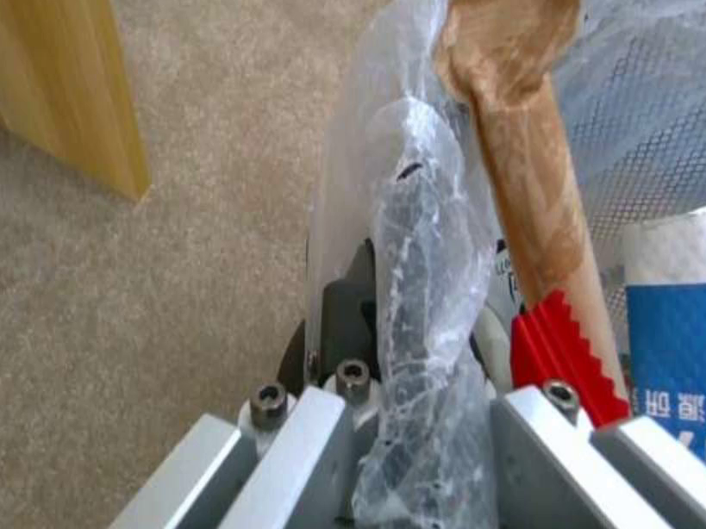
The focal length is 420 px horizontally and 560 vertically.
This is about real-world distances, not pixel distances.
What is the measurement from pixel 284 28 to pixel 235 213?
0.904 feet

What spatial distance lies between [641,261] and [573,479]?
0.096m

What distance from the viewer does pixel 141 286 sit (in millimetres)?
405

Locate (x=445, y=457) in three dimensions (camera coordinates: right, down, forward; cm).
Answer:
(1.8, 2.9, 8.4)

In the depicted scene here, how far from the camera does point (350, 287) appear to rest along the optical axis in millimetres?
114

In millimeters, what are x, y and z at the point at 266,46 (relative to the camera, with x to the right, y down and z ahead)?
(-123, -232, 604)

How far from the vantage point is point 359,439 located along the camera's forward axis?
3.61 inches

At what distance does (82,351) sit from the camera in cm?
36.7

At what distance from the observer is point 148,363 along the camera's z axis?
37.4 cm

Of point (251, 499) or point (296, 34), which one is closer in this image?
point (251, 499)

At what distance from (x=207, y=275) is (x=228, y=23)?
0.327 m

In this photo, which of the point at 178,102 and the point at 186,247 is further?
the point at 178,102

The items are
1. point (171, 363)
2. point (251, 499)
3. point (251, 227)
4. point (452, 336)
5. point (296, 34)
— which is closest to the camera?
point (251, 499)

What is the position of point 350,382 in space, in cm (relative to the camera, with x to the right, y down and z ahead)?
(-0.1, 1.9, 9.4)

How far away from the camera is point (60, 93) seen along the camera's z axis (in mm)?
384

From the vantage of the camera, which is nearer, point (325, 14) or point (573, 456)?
point (573, 456)

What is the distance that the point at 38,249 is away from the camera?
1.316 feet

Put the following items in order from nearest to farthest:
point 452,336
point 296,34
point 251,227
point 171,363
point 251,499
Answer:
point 251,499, point 452,336, point 171,363, point 251,227, point 296,34

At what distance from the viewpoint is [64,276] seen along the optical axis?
39.4cm

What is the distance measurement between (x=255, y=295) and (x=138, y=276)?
11.3 centimetres

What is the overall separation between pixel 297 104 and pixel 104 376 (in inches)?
13.27

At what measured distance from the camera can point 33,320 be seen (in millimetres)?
370

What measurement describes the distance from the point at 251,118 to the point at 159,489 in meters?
0.501
